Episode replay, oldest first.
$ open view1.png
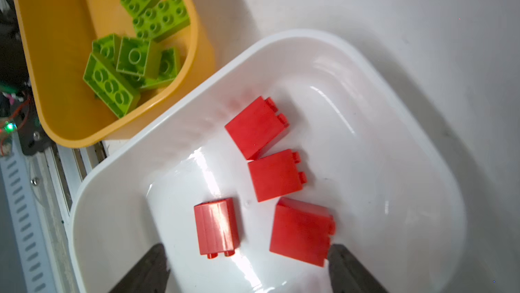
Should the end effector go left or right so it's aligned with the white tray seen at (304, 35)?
right
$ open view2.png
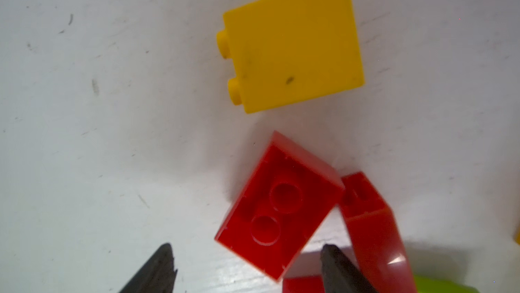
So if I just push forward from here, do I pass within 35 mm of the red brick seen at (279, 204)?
yes
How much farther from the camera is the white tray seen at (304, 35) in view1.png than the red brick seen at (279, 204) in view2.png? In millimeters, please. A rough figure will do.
57
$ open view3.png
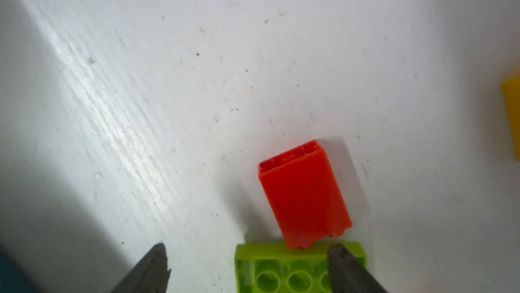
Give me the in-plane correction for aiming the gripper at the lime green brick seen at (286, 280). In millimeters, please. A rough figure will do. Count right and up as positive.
[23, -32]
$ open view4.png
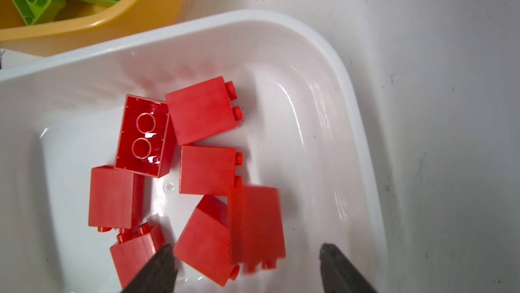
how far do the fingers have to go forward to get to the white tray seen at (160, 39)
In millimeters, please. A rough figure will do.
68
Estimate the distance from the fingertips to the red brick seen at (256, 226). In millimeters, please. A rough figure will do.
51
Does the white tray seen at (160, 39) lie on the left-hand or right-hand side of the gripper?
left
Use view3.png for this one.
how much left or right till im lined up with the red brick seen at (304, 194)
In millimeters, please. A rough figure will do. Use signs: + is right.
29
